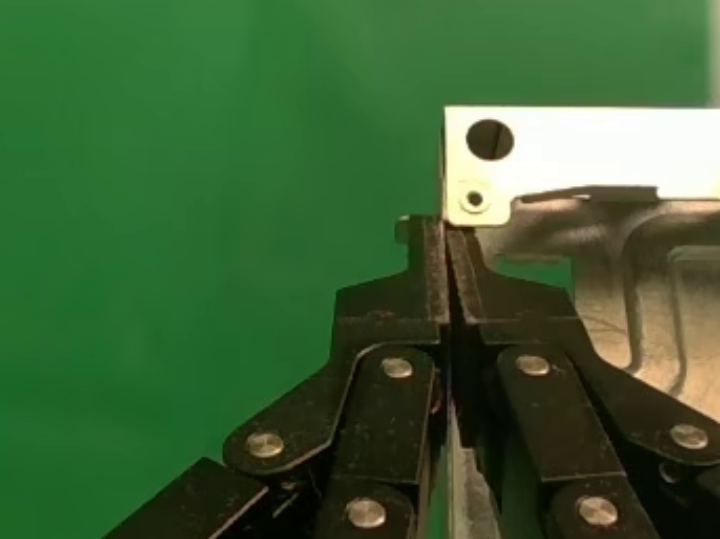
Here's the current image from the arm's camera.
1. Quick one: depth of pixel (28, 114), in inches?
14.1 inches
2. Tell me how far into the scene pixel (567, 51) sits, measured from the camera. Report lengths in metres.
0.417 metres
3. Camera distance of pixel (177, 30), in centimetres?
37.9 centimetres
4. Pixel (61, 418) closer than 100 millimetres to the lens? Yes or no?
no
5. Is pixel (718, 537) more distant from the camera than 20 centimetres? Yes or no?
no
